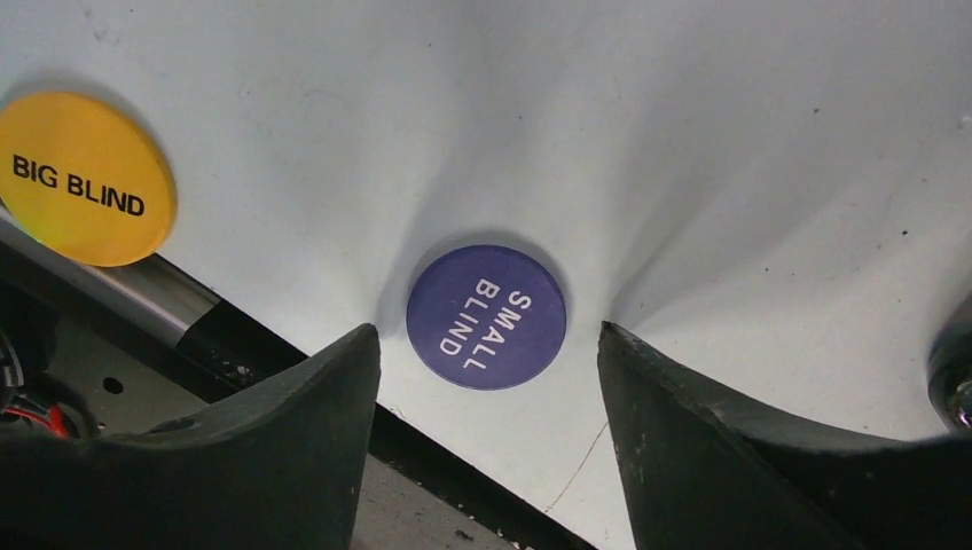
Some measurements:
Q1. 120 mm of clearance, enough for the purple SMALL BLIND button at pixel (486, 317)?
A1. yes

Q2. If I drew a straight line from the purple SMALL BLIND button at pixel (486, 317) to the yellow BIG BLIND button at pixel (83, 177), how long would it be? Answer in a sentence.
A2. The distance from the purple SMALL BLIND button at pixel (486, 317) to the yellow BIG BLIND button at pixel (83, 177) is 118 mm.

